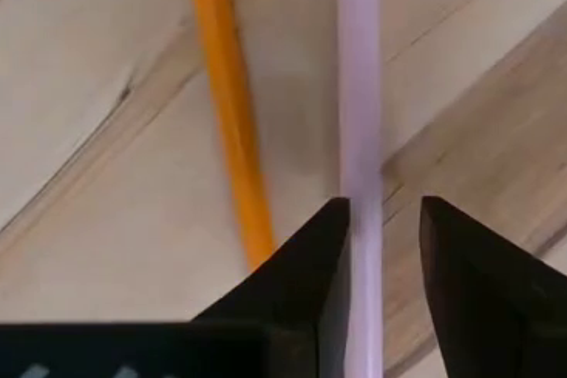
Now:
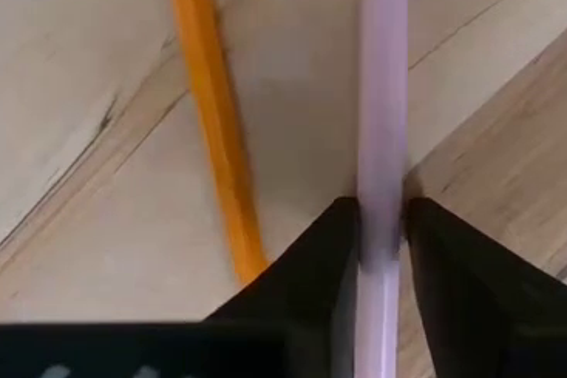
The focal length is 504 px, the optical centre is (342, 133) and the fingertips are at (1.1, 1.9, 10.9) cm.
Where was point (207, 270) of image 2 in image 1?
[216, 237]
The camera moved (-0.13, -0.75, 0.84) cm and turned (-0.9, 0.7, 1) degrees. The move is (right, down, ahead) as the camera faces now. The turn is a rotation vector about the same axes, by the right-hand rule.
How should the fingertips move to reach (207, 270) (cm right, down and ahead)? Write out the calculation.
Match in image 1: (216, 237)
Lens distortion: small
Without the rotation = (216, 237) rotated by (0.9, -0.7, -1) degrees = (212, 231)
Shift in y = 231 - 270 = -39 px
Pixels from centre = 231 - 133 = 98 px
Depth = (focal length * move down - pixels from centre * move ahead) / shift = (504 * (-0.75) - 98 * 0.84) / (-39) = (-378 - 82.32) / (-39) = -460.32 / (-39) = 11.8 cm
Right of the camera = (x - centre x) * depth / focal length = (207 - 342) * 11.8 / 504 = -3.2 cm
Down from the camera = (y - centre y) * depth / focal length = (270 - 133) * 11.8 / 504 = 3.2 cm
Offset = (right, down, depth) - fingertips = (-3.2, 3.2, 11.8) - (1.1, 1.9, 10.9) = (-4.3, 1.3, 0.9) cm
Would the fingertips close on that exact spot? maybe
